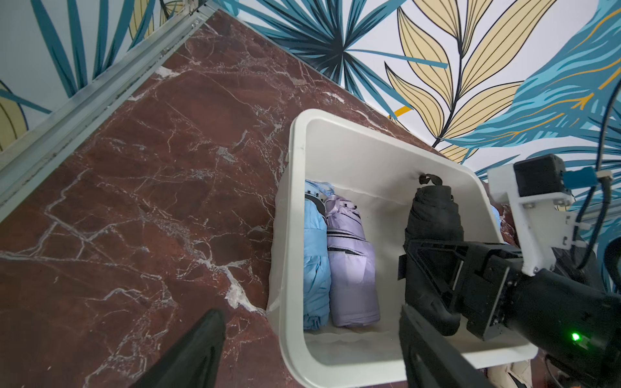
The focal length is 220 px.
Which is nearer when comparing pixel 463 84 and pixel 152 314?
pixel 152 314

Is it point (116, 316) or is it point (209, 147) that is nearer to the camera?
point (116, 316)

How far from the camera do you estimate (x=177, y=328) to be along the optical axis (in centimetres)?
22.4

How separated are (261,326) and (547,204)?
0.299m

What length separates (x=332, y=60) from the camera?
507 mm

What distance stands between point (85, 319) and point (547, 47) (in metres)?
0.775

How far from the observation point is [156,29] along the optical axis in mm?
416

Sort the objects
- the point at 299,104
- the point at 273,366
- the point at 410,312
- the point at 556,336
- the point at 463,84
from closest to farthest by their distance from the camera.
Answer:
the point at 410,312 → the point at 556,336 → the point at 273,366 → the point at 299,104 → the point at 463,84

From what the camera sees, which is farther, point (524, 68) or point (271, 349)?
point (524, 68)

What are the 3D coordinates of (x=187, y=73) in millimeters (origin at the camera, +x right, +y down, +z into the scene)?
(-197, -179, 348)

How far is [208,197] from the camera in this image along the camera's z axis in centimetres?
28.7

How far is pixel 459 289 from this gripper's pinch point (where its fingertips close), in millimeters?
179

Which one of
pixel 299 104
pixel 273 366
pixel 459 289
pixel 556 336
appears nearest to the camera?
pixel 556 336

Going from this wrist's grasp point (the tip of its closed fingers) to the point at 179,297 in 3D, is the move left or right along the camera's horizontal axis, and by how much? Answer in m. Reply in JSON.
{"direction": "left", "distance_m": 0.141}

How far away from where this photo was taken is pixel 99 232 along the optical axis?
22.7 centimetres

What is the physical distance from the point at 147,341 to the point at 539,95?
0.781m

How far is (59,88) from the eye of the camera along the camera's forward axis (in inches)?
11.33

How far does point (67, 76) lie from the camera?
11.49 inches

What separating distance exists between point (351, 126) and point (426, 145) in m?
0.435

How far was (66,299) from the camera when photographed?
0.653 feet

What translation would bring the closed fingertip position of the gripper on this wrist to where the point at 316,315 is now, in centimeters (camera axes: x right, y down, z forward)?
(0.7, 7.3, 13.9)

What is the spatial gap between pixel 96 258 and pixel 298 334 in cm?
22.5

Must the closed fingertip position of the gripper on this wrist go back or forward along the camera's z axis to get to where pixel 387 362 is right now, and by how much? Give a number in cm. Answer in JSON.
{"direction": "forward", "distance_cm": 5.7}

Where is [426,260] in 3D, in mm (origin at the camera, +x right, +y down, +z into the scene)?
(132, 72, 247)

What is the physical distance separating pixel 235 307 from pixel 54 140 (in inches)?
11.61

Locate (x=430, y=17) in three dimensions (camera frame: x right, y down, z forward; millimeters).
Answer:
(228, -310, 410)

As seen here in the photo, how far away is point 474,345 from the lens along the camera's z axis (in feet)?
0.673
